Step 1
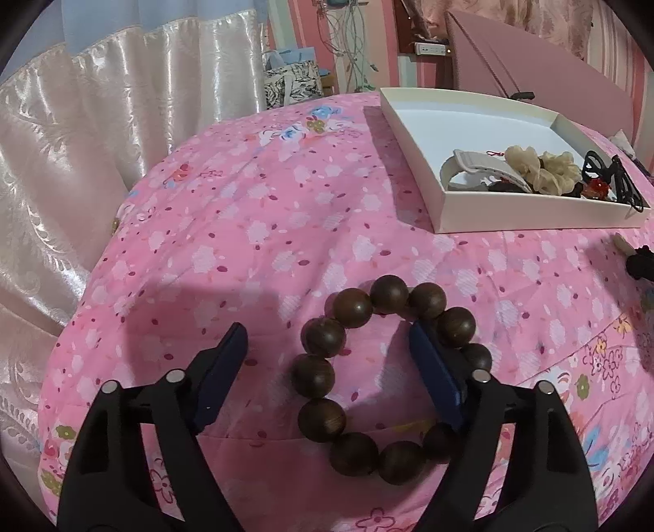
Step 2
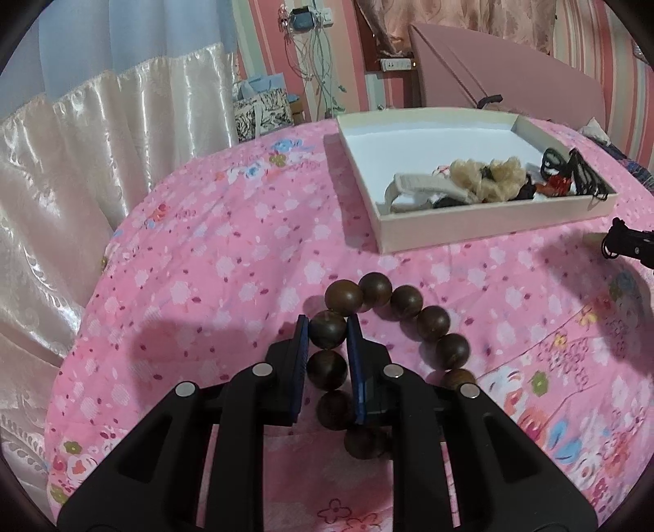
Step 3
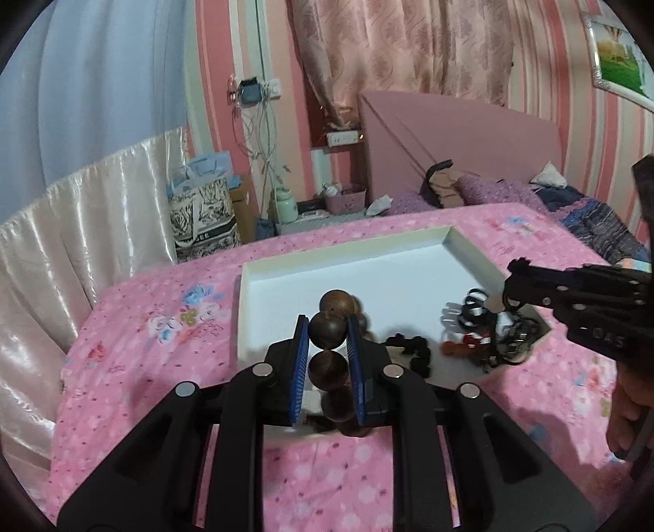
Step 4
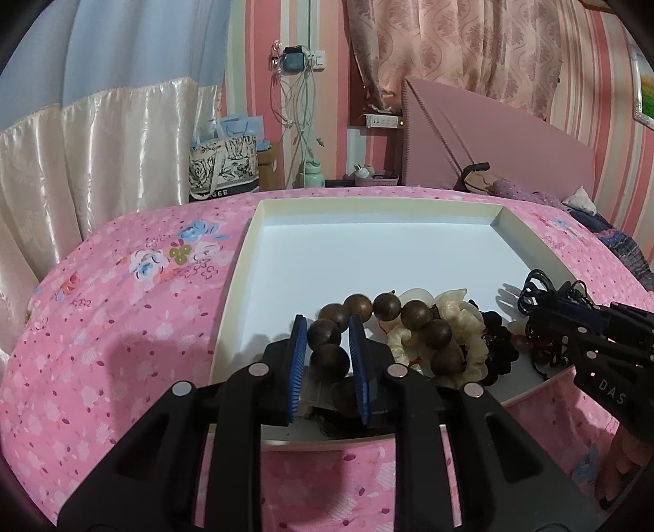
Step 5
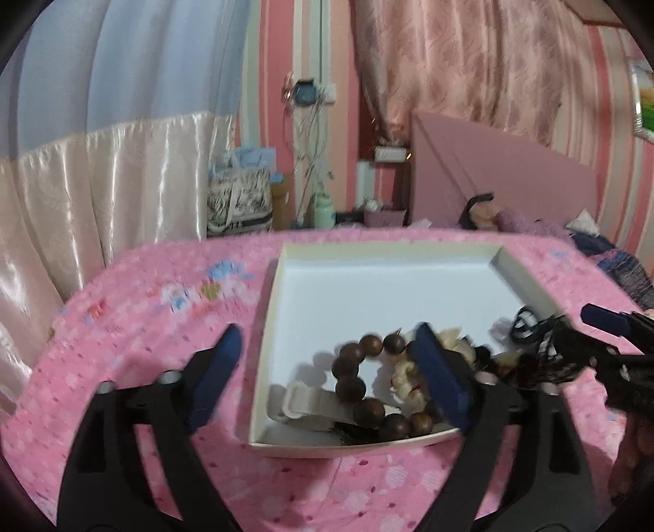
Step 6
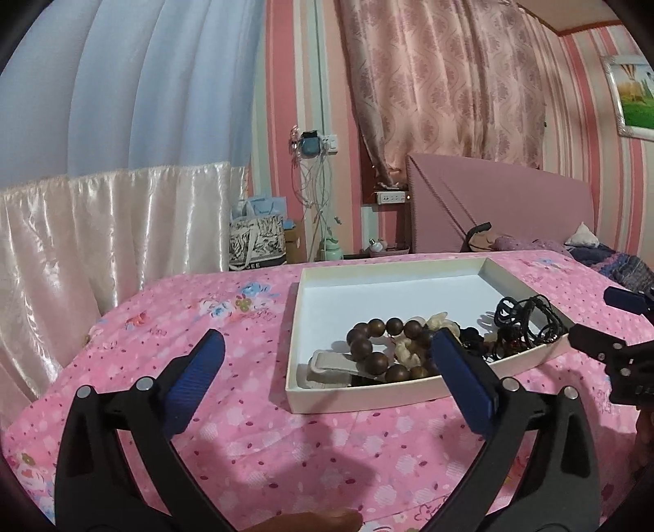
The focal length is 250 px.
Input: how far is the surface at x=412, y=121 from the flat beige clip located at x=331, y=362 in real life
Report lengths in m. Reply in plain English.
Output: Going straight from the flat beige clip located at x=331, y=362 to the surface at x=412, y=121 covers 1.225 meters.
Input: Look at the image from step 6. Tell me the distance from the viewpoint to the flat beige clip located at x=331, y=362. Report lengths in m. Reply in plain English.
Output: The estimated depth of the flat beige clip located at x=331, y=362 from the camera is 0.192 meters.
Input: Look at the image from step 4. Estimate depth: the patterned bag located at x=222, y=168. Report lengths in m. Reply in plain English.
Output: The range from the camera to the patterned bag located at x=222, y=168 is 0.622 meters.
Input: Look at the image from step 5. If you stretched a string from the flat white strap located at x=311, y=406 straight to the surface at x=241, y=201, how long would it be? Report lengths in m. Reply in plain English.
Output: The estimated distance from the surface at x=241, y=201 to the flat white strap located at x=311, y=406 is 0.660 meters.
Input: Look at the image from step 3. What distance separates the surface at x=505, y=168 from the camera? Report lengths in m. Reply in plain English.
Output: The camera's distance to the surface at x=505, y=168 comes out to 1.212 meters.
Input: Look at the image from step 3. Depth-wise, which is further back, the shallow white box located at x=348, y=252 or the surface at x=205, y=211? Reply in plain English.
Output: Of the pair the shallow white box located at x=348, y=252 and the surface at x=205, y=211, the one farther out is the surface at x=205, y=211.
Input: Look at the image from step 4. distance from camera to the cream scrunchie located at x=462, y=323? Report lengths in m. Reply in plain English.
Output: Seen from the camera, the cream scrunchie located at x=462, y=323 lies at a depth of 0.134 meters.
